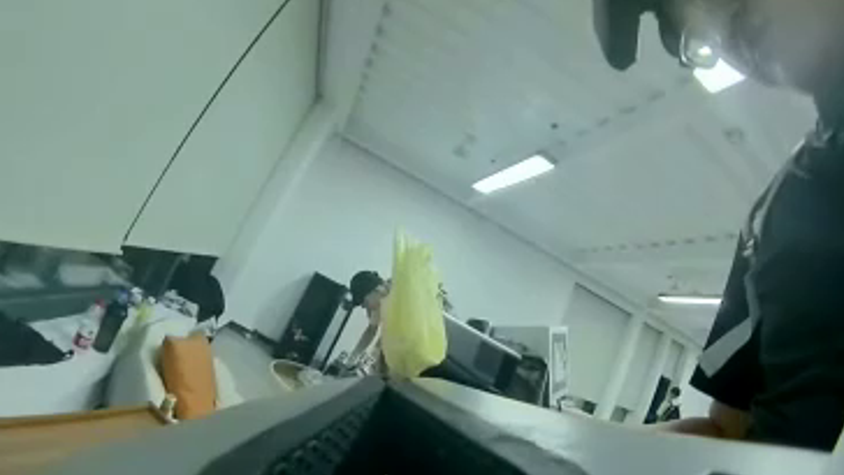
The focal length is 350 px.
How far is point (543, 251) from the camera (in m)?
4.50
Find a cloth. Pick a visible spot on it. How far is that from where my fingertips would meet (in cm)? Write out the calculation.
Where the fingertips would meet: pixel (399, 370), depth: about 11.0 cm
Cloth: pixel (416, 307), depth: about 18.6 cm
Ahead = object depth - fingertip depth = 18.6 - 11.0 = 7.6 cm
Right of the fingertips: about 1.4 cm
Down from the fingertips: about 0.0 cm
Distance = sqrt(ahead^2 + right^2 + down^2) = sqrt(7.6^2 + 1.4^2 + 0.0^2) = 7.7 cm
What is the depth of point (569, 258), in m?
4.47
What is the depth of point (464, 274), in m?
4.20
